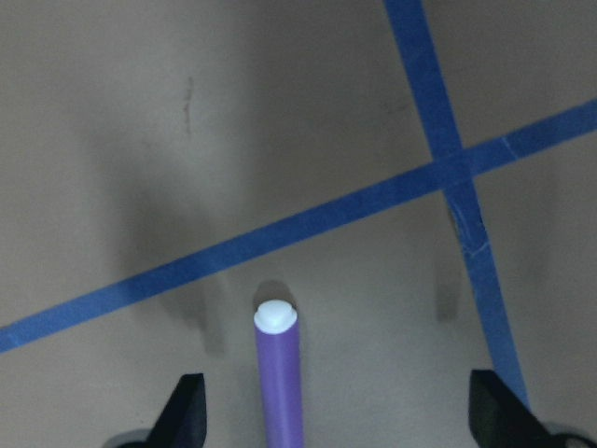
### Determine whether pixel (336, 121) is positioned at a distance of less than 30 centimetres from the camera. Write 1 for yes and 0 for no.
1

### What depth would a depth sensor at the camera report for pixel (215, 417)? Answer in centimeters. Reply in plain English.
I'd estimate 18.0 centimetres.

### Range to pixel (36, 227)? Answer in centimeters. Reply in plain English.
Close to 14.7 centimetres.

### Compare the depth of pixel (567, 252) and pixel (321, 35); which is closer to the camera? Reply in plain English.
Pixel (321, 35), I think.

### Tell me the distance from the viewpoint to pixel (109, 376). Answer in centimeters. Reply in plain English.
Roughly 17.1 centimetres.

